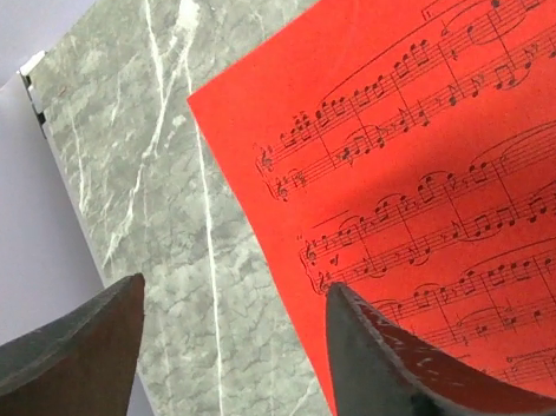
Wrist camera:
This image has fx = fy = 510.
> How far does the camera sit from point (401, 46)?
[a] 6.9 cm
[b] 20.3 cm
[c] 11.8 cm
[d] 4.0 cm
b
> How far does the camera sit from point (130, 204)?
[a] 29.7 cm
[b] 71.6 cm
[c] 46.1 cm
a
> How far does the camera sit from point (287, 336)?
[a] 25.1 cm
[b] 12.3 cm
a
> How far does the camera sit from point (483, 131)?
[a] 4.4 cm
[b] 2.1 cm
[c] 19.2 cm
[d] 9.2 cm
c
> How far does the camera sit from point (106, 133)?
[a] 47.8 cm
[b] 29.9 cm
b
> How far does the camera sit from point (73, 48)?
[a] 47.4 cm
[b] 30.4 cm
b
